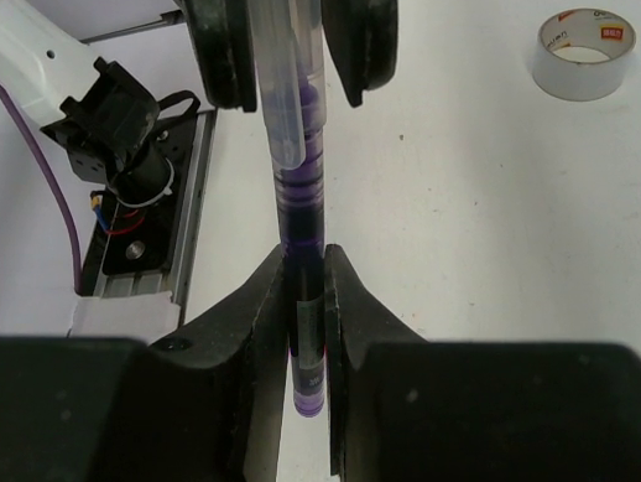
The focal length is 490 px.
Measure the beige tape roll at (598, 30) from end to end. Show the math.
True size ≈ 8.1 cm
Opposite edges: (537, 47), (629, 62)
Size in the image = √((629 - 537)² + (62 - 47)²) = 93 px
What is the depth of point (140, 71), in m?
0.654
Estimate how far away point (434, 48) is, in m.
0.555
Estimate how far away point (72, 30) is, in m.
0.720
